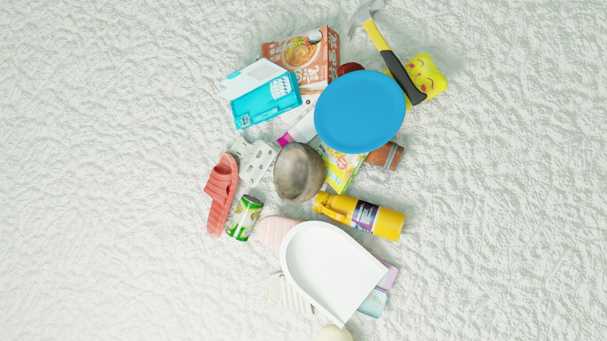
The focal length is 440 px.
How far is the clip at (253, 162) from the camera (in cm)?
122.1
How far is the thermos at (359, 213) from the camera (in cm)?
112.5
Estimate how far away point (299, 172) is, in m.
1.109
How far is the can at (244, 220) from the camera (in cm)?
121.6
